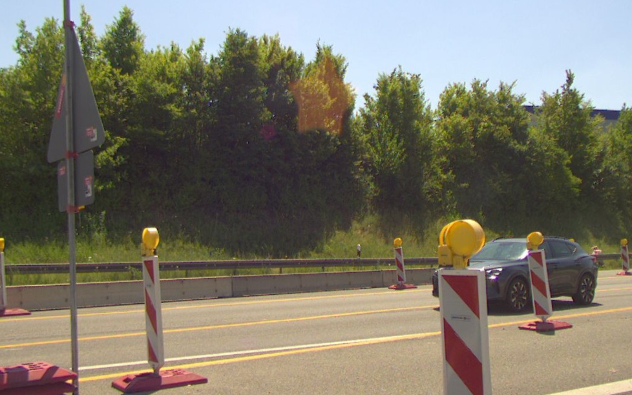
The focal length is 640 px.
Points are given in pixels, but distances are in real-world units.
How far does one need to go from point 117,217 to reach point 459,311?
61.5 feet

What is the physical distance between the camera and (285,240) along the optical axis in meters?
29.7

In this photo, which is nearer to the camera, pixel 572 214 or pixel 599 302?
pixel 599 302

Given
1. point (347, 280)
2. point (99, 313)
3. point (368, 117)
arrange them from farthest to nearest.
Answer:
1. point (368, 117)
2. point (347, 280)
3. point (99, 313)

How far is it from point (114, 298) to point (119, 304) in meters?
0.24

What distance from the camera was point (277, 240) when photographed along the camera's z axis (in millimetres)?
29506

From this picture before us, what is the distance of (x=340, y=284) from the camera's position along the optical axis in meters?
19.5

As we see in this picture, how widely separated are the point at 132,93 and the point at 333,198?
12056mm

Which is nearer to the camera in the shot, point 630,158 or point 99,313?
point 99,313

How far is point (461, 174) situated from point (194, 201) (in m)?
20.5

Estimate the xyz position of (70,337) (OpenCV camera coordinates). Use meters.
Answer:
(-3.67, 2.01, 9.21)

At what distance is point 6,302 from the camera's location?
12889 mm

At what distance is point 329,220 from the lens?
1314 inches

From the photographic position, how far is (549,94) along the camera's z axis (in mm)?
52906

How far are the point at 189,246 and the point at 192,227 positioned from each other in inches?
59.1

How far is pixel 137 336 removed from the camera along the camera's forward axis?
9.30m

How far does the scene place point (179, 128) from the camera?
30475 mm

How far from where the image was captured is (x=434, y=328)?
10.4 m

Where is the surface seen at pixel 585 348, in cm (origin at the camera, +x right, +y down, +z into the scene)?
(347, 189, 862)

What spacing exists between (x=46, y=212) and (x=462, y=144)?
2628 centimetres

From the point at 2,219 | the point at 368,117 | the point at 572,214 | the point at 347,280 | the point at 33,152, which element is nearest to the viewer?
the point at 347,280

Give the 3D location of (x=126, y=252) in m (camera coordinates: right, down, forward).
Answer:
(-7.41, 2.06, 24.52)

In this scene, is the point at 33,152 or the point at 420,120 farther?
the point at 420,120
